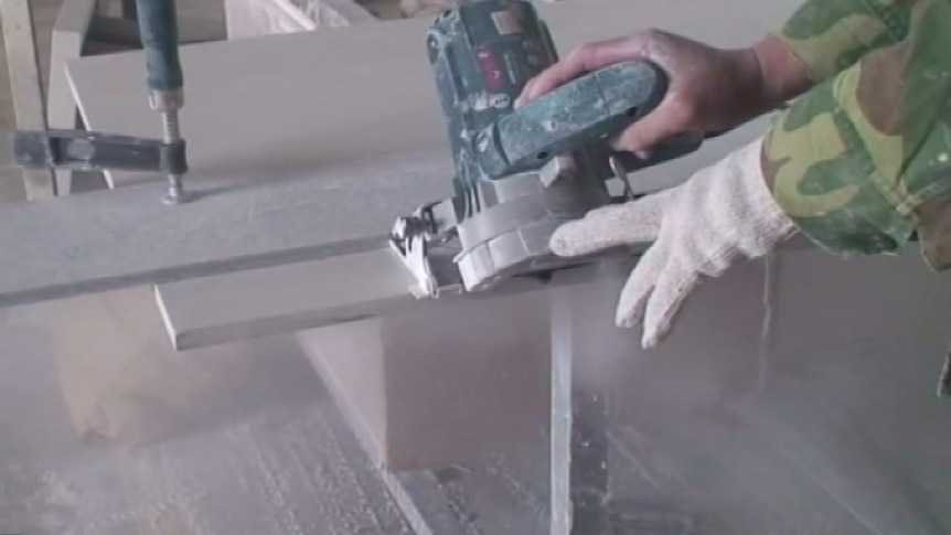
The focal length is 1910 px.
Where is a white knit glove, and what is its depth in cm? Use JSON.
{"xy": [683, 237], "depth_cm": 136.5}
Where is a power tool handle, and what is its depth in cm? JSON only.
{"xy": [578, 120], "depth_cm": 144.8}
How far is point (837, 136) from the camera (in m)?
1.313
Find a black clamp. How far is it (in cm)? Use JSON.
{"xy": [97, 152], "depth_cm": 158.3}
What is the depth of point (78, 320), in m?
1.526
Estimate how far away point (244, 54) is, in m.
2.039
